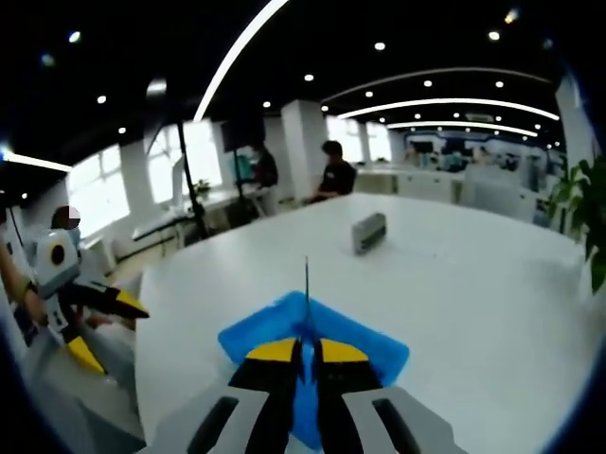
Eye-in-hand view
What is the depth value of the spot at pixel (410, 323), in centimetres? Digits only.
23.6

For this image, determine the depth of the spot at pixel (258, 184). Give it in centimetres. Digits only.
231.5

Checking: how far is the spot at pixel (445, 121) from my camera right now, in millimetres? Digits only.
3682

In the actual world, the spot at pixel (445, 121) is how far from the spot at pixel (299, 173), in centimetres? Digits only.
426.3

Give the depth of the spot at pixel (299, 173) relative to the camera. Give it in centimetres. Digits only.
393.4

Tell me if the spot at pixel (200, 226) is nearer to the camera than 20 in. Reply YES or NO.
NO.

